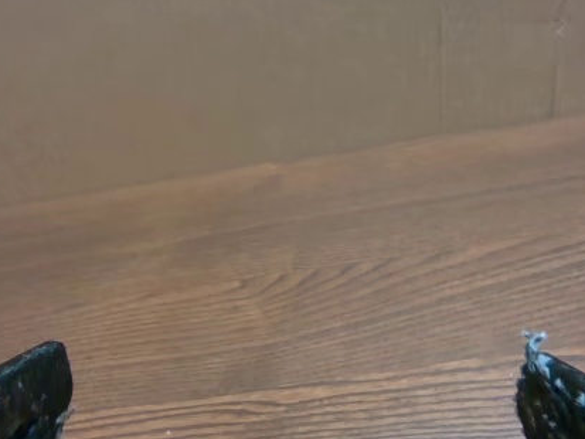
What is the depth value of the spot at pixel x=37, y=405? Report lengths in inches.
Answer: 3.4 inches
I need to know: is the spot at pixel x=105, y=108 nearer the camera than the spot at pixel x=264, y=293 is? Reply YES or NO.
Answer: NO
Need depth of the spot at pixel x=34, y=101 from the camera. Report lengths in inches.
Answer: 23.5 inches
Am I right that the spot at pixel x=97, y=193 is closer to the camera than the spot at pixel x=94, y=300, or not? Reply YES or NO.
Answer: NO
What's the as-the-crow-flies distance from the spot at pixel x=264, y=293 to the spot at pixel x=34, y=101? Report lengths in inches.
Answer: 16.9 inches
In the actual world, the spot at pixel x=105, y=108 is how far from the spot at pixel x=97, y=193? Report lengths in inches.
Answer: 4.8 inches
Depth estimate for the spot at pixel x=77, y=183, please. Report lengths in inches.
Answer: 25.8 inches
